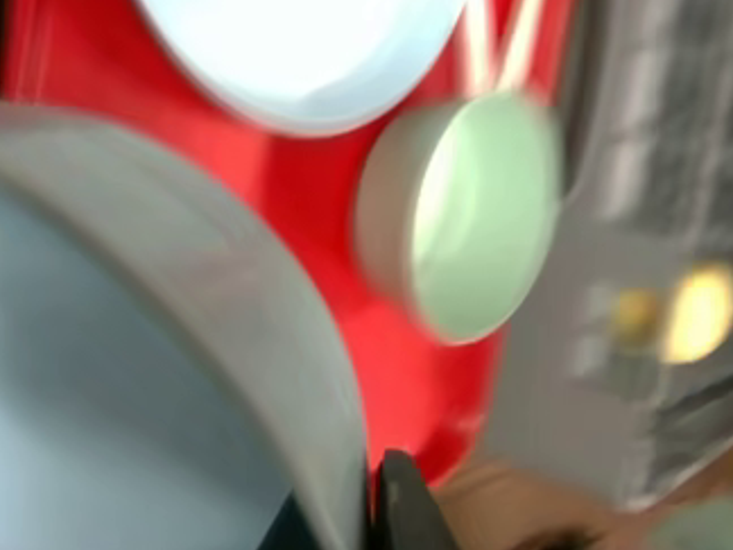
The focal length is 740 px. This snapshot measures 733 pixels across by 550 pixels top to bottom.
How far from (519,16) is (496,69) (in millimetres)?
30

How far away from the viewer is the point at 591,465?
435 mm

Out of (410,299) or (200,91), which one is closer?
(200,91)

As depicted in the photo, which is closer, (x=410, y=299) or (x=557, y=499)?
(x=410, y=299)

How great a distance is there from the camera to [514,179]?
15.00 inches

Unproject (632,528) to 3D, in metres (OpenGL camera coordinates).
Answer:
(0.276, -0.262, -0.776)

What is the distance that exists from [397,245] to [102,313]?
0.189 m

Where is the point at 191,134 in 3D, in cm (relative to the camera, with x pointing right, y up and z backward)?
(-6.3, 5.1, -26.3)

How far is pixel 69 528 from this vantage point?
14.3 centimetres

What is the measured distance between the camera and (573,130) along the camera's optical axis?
43.3 centimetres

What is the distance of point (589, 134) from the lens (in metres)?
0.425

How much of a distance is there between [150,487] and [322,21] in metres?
0.210

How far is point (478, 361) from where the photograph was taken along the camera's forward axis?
440 millimetres

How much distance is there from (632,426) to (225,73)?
0.989ft

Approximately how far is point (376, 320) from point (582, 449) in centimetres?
16.1

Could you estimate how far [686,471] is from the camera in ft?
1.652

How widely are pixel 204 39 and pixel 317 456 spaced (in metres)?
0.211

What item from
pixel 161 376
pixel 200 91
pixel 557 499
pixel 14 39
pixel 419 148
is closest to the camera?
pixel 161 376

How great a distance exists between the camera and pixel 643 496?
44.9 centimetres

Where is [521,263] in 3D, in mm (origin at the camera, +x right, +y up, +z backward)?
(81, 6, -383)

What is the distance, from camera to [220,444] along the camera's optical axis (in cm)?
13.3

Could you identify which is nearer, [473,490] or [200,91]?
[200,91]

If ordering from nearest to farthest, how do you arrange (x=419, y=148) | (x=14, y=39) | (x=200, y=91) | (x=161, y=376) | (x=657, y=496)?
(x=161, y=376) < (x=14, y=39) < (x=200, y=91) < (x=419, y=148) < (x=657, y=496)
